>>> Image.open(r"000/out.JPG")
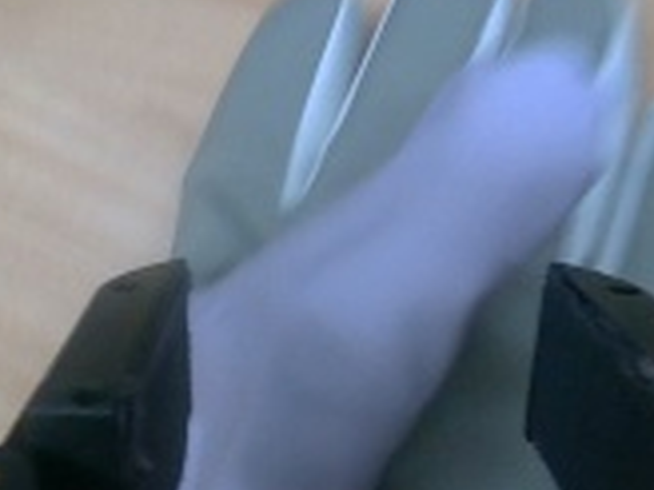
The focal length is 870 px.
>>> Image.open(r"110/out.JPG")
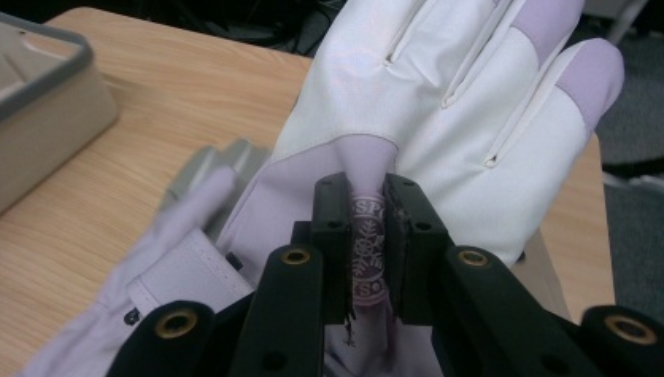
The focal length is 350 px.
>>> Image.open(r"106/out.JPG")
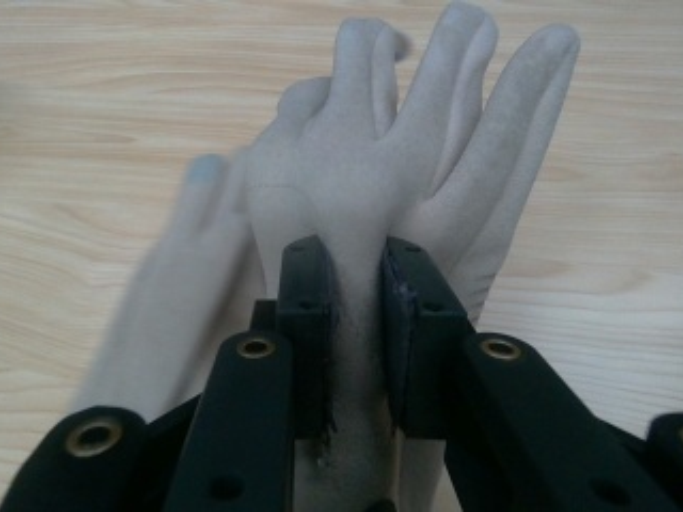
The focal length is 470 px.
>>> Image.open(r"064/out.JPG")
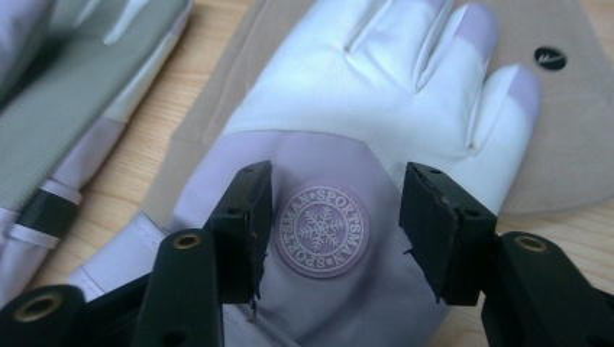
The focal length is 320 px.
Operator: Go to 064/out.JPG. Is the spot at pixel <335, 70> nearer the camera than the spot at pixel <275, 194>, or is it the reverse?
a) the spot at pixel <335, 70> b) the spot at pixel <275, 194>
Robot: b)
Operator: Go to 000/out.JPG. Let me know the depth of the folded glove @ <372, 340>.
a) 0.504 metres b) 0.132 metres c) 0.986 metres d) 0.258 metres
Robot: b)
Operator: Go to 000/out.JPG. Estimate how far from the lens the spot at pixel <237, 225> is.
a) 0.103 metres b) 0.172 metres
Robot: b)
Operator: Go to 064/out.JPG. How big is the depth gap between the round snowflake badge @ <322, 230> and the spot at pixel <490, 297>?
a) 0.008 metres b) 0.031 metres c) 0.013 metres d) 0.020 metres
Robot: b)
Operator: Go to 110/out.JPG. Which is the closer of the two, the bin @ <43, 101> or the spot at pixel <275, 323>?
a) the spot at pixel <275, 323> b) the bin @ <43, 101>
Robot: a)
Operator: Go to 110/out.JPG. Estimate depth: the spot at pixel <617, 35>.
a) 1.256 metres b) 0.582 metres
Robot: a)
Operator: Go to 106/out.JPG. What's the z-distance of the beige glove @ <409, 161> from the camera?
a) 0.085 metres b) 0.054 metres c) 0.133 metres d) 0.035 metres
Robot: c)
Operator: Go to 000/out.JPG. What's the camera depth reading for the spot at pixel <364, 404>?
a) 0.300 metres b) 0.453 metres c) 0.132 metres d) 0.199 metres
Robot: c)
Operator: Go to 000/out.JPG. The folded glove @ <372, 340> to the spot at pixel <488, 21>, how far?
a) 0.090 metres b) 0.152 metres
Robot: a)
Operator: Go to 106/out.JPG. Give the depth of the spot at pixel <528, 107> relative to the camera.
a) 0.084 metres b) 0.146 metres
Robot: b)
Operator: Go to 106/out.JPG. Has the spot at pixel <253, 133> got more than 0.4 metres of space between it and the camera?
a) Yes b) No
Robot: b)
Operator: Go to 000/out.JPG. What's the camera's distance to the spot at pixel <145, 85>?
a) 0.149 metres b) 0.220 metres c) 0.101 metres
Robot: b)
